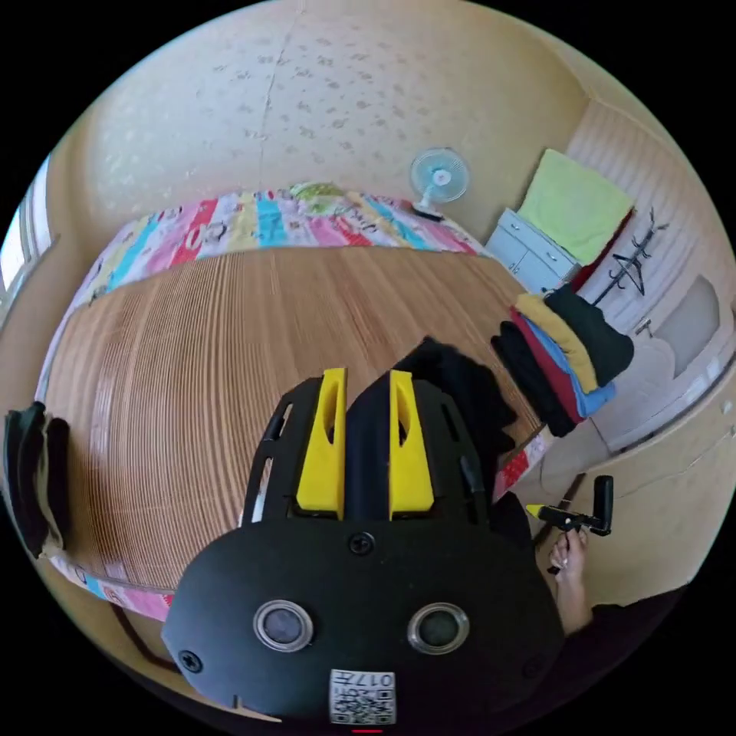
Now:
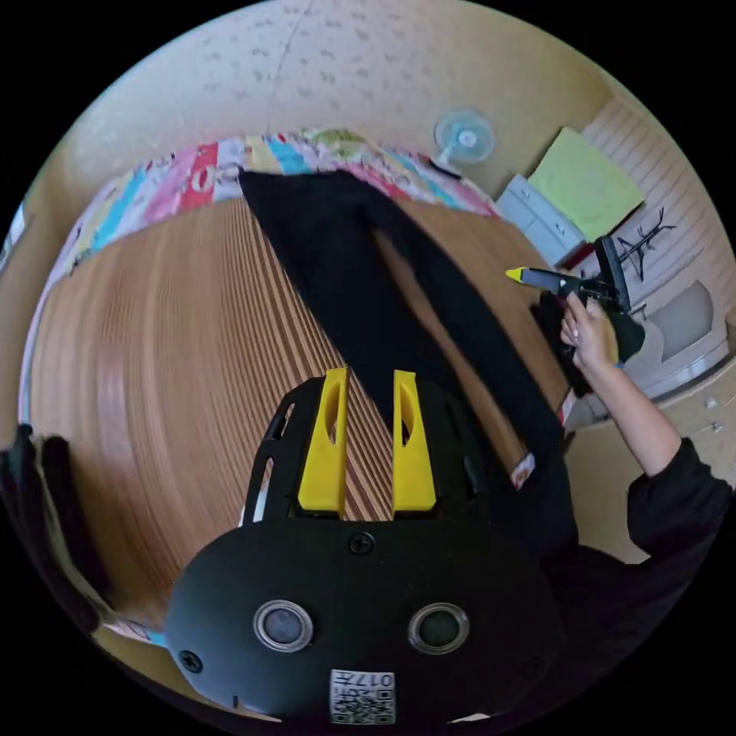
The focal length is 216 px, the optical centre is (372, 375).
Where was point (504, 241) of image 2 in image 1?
[472, 276]
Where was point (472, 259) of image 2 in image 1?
[422, 300]
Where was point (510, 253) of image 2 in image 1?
[476, 287]
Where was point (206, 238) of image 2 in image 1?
[190, 296]
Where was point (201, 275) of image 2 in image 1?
[182, 327]
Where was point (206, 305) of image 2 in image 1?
[182, 351]
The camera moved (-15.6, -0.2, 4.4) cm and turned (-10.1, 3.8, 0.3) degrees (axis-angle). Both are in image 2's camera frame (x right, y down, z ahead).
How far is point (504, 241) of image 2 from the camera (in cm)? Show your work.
Same point in image 1: (472, 276)
Lens distortion: too large to triangulate
Depth by eye ≈ 61.4 cm
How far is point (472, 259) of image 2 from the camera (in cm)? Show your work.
Same point in image 1: (422, 300)
Lens distortion: too large to triangulate
Depth by eye ≈ 46.6 cm
